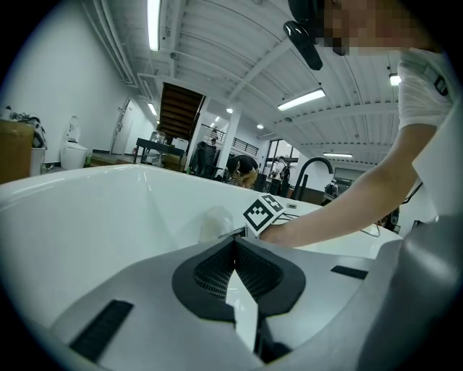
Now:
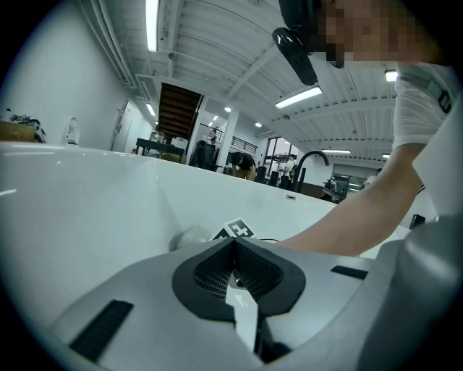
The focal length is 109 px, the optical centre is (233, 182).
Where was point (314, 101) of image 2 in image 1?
[316, 103]
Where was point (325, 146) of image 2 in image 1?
[327, 150]
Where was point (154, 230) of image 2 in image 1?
[146, 241]
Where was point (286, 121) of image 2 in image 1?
[288, 123]
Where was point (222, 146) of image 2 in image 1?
[223, 148]
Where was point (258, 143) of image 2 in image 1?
[260, 145]
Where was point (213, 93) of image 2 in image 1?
[214, 94]
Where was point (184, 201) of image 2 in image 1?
[177, 211]
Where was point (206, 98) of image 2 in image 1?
[208, 98]
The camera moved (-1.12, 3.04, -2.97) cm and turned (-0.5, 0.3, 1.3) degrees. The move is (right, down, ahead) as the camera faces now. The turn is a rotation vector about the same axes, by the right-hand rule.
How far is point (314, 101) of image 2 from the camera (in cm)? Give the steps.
In image 1: (316, 103)
Lens distortion: too large to triangulate
Estimated depth ≈ 187.8 cm
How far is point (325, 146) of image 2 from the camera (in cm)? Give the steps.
In image 1: (327, 150)
Lens distortion: too large to triangulate
Estimated depth ≈ 363.9 cm
